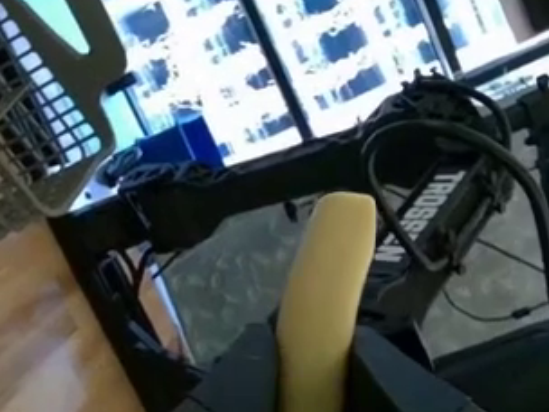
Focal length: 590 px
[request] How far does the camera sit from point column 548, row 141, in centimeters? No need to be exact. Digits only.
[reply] 104
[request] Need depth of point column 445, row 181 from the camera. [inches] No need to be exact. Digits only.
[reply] 15
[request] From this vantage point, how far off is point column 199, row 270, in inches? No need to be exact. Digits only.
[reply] 92
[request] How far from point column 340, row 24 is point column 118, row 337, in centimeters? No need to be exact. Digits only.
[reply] 275
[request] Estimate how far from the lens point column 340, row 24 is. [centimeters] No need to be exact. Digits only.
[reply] 310
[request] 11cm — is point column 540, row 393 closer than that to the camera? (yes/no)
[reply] No.
